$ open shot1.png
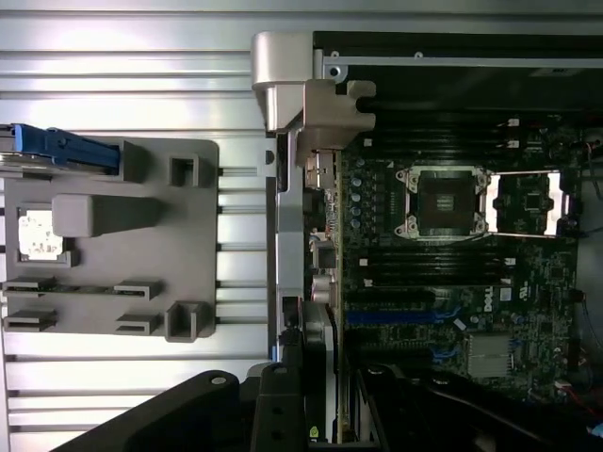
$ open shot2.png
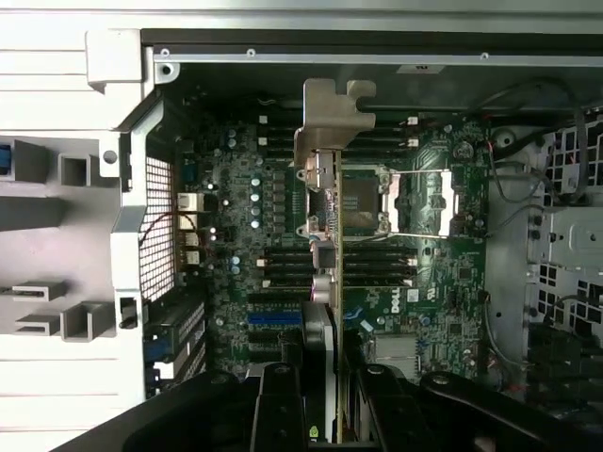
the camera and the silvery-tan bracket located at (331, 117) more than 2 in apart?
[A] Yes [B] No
[A]
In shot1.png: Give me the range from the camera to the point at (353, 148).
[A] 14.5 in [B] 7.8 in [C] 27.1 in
[A]
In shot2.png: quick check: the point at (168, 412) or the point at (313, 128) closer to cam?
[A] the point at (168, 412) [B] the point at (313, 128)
[A]
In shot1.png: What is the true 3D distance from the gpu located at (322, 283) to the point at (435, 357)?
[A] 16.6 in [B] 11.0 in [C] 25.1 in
[B]
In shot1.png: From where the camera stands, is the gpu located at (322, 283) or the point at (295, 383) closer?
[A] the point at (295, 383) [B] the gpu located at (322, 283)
[A]
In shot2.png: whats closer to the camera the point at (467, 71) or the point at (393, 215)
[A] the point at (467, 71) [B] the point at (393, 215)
[A]
